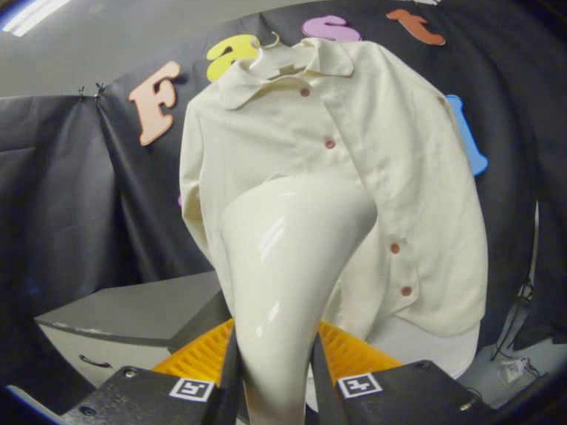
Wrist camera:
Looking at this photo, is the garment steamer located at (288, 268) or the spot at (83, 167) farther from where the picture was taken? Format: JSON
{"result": "spot at (83, 167)"}
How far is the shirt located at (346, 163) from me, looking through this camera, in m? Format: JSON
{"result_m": 0.302}
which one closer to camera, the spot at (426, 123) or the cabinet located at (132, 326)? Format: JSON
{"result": "cabinet located at (132, 326)"}
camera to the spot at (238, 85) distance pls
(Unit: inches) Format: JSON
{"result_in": 12.2}
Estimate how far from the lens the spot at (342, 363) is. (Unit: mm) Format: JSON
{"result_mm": 82}
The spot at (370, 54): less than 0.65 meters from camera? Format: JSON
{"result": true}
